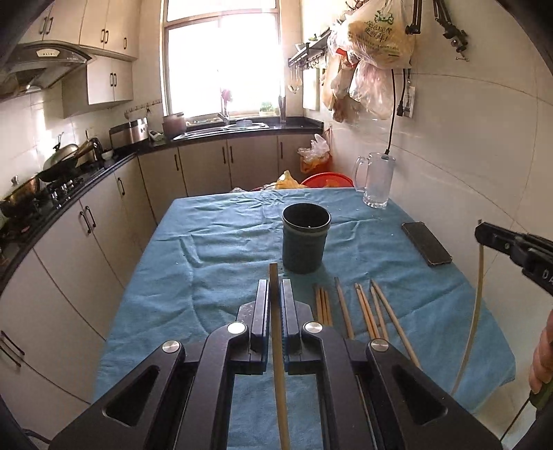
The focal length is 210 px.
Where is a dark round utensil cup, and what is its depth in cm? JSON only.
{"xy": [308, 214], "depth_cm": 38.1}
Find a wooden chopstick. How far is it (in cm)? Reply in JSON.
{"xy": [379, 291], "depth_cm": 32.8}
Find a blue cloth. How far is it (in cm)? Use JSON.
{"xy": [204, 261], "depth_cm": 40.2}
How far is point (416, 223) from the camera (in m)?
0.487
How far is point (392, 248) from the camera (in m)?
0.427
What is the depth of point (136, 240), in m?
1.318
